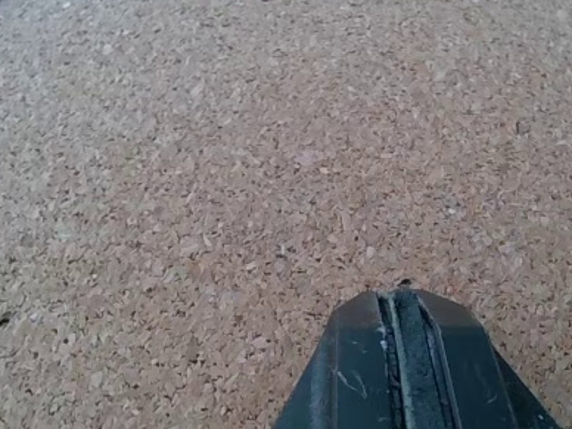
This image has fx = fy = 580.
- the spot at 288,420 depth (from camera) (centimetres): 7.4
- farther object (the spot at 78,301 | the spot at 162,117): spot at 162,117
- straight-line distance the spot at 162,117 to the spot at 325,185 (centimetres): 4.8
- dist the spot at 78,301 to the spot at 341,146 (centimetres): 6.7
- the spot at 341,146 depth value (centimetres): 13.8
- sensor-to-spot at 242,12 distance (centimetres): 17.8
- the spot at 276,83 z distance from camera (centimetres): 15.5
